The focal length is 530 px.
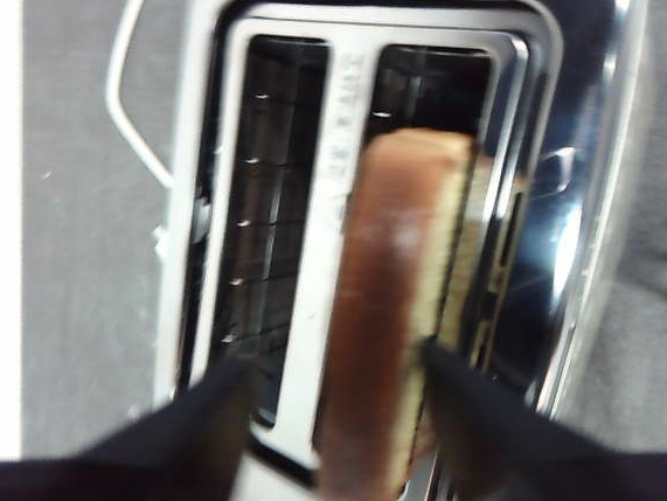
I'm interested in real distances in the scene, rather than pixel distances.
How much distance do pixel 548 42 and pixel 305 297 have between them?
4.25 inches

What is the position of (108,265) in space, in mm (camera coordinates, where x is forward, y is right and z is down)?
(548, -230, 15)

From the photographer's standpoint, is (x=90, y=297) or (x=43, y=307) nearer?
(x=90, y=297)

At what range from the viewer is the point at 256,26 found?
186mm

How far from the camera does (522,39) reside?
5.50 inches

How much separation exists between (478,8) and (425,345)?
3.65 inches

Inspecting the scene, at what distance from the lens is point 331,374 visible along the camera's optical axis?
0.139m

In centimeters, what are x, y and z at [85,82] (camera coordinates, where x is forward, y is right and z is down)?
(53.3, -24.6, -16.7)

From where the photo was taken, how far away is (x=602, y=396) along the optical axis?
0.307m

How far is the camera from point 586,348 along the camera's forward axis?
1.007ft

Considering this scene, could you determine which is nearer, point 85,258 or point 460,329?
point 460,329

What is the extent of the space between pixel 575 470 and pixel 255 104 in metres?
0.171

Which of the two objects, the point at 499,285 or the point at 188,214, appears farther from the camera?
the point at 188,214

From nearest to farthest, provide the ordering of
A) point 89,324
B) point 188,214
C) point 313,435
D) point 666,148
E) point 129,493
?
point 129,493
point 313,435
point 188,214
point 666,148
point 89,324

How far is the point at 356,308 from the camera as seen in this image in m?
0.133

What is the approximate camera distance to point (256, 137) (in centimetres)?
20.6

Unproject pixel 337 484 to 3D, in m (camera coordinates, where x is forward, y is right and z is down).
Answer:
(0.146, 0.001, 0.064)

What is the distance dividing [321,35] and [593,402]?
0.857 ft

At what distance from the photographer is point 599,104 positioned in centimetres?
13.3

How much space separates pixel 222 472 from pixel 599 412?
0.278m

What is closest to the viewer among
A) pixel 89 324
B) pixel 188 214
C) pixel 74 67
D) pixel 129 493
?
pixel 129 493

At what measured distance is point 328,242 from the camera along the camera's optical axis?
17.9 cm

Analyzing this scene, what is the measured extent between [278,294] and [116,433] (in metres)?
0.155
